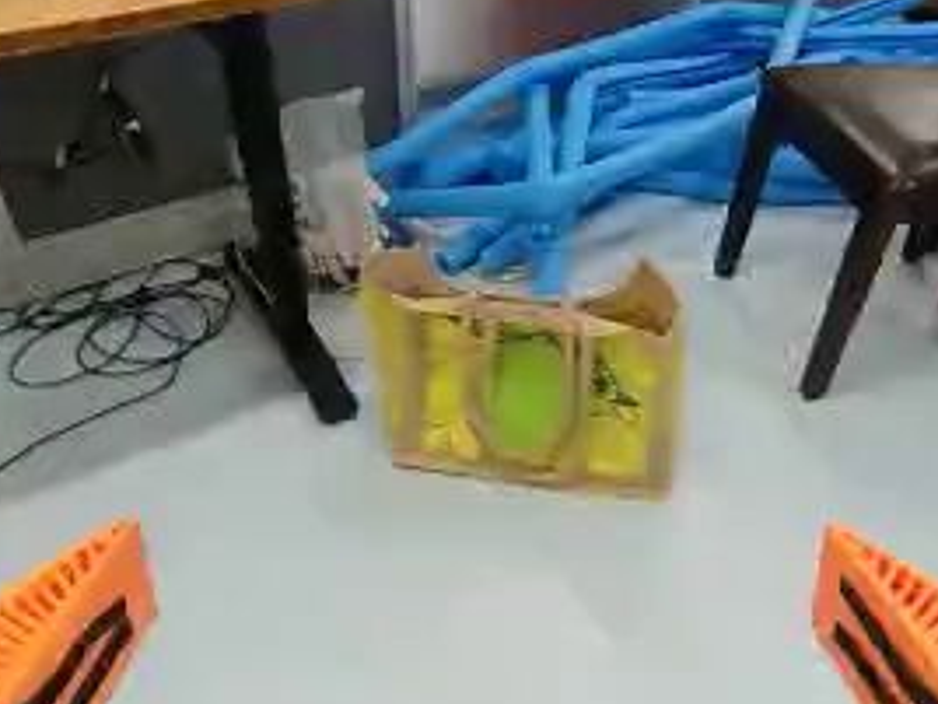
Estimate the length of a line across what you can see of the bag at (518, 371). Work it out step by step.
True span ≈ 46.1 cm
Endpoints: (375, 363), (675, 381)
Span in pixels = √((675 − 375)² + (381 − 363)²) = 301 px
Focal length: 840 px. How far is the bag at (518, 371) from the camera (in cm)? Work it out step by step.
Distance from the camera = focal length × true span / span in pixels = 840 × 46.1 / 301 = 128.7 cm
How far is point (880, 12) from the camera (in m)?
2.284
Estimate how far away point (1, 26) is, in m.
0.840
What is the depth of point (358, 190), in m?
1.581
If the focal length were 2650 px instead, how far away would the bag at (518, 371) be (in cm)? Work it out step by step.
Distance from the camera = focal length × true span / span in pixels = 2650 × 46.1 / 301 = 405.9 cm
